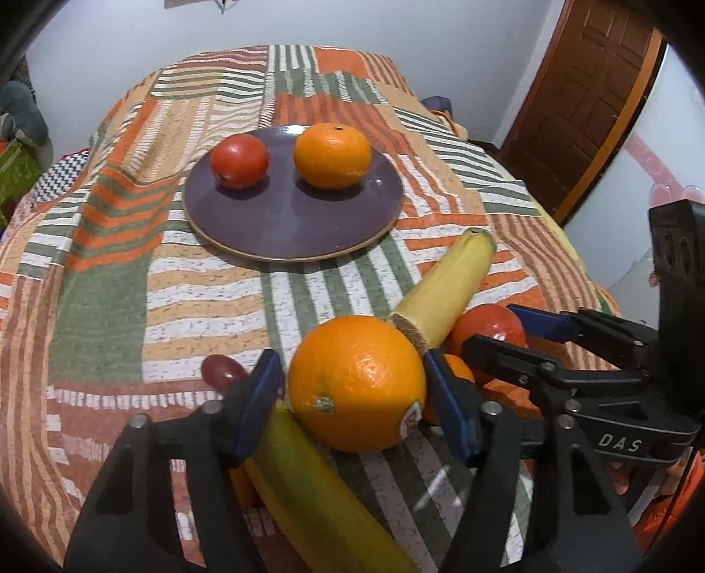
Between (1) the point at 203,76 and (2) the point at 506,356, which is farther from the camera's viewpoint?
(1) the point at 203,76

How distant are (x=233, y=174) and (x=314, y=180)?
6.7 centimetres

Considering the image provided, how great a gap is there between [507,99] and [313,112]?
6.749 ft

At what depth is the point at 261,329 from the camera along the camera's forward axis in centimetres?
14.9

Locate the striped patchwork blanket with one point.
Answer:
(110, 309)

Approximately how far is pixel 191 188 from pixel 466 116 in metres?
1.996

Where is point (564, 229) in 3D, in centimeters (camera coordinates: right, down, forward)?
(103.2, -26.8, 100.7)

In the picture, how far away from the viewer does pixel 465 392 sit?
0.084 m

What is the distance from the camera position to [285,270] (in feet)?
0.576

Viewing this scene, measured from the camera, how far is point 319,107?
32.8 cm

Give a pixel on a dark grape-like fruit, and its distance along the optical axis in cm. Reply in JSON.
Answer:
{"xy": [223, 373], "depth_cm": 11.9}

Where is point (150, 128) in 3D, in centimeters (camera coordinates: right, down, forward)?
(-25.9, -19.8, 22.8)

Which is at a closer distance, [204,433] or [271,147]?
[204,433]

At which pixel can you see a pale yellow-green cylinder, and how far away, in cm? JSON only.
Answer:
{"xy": [445, 291], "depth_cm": 15.2}

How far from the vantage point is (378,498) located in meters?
0.099

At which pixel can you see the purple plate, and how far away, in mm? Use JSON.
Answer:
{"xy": [291, 229], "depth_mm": 195}

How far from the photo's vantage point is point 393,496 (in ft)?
0.325

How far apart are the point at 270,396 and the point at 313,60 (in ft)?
1.992

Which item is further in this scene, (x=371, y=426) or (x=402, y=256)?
(x=402, y=256)

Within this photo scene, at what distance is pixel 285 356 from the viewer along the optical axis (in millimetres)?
141

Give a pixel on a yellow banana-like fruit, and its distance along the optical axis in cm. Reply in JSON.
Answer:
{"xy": [326, 498], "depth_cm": 7.6}

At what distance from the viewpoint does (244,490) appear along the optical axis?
0.278 feet
